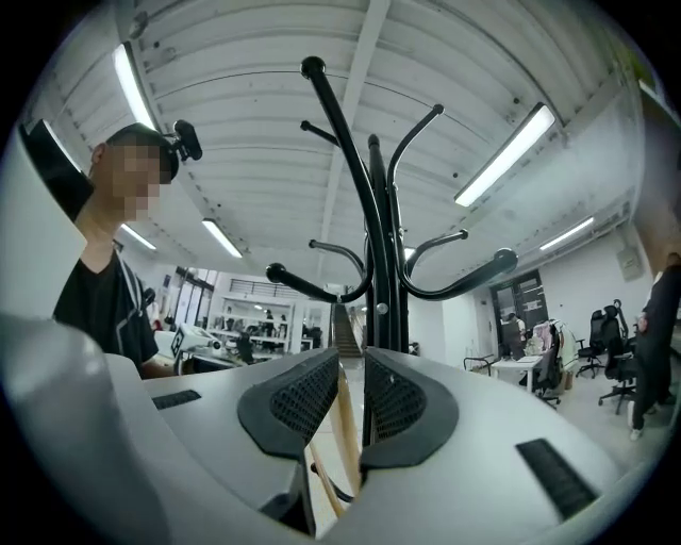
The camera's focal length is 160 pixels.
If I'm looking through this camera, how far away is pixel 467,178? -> Depth: 1457 millimetres.
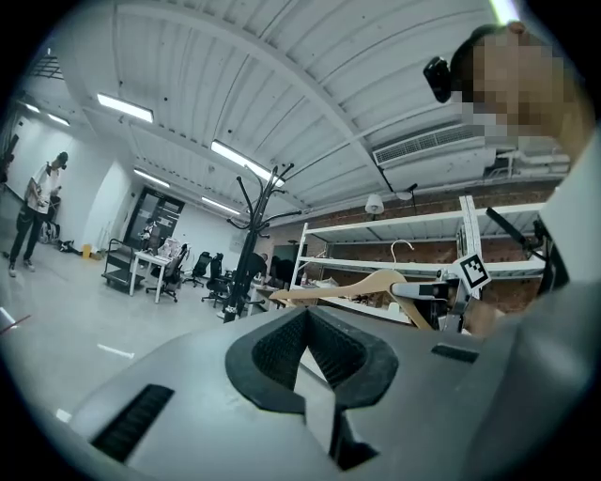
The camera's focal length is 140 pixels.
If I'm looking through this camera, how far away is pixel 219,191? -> Depth: 3725 millimetres.
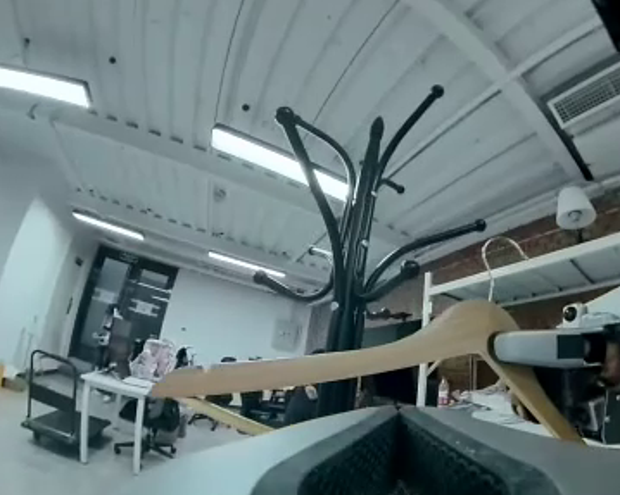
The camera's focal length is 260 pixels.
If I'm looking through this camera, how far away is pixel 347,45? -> Depth: 1374 millimetres.
